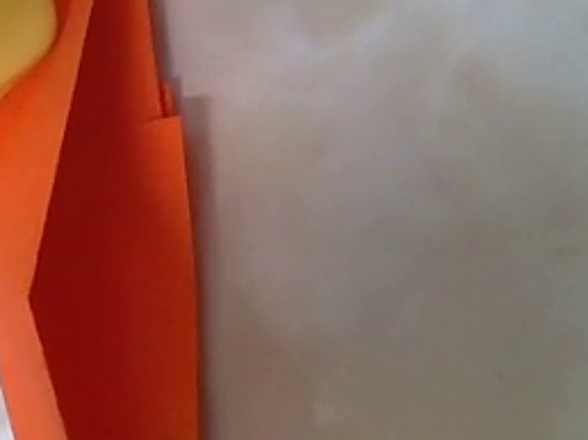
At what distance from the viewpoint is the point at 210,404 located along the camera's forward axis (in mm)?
98

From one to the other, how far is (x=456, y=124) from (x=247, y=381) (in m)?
0.03

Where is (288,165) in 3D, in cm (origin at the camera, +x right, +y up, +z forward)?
(-0.1, 0.5, 9.2)

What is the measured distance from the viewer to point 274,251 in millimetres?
93

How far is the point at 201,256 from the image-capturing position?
0.10m

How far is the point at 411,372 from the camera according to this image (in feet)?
0.28

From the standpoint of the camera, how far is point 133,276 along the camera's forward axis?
9.7 cm

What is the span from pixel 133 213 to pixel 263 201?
0.049ft

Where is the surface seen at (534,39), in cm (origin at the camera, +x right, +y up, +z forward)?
(1.9, 1.5, 7.8)

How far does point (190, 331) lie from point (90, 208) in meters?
0.02

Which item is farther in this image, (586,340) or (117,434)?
(117,434)

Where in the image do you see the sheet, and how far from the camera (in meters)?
(117, 336), 0.098 meters

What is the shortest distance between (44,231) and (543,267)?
0.05m

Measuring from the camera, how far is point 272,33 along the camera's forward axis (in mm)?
92

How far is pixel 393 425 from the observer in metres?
0.09

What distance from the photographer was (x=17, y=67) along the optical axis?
9.6cm

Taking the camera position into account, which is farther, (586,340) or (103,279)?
(103,279)
